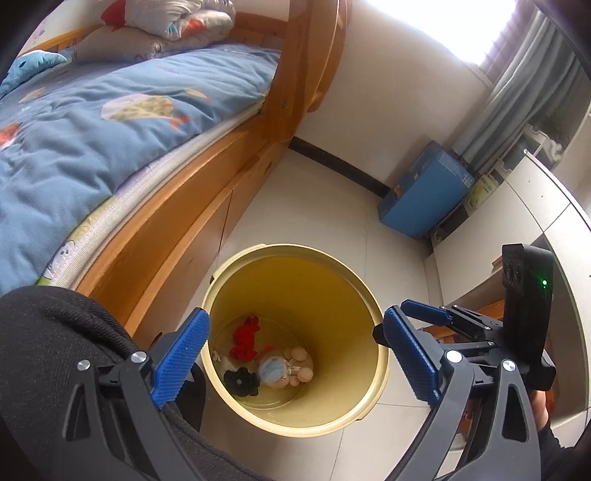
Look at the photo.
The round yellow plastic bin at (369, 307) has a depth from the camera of 36.1 cm.
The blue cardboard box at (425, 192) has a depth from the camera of 86.7 cm.
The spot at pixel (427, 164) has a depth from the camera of 78.3 cm.
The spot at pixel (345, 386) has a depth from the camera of 33.4 cm.
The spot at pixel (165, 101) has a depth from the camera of 25.2 cm.
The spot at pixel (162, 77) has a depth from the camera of 29.5 cm.
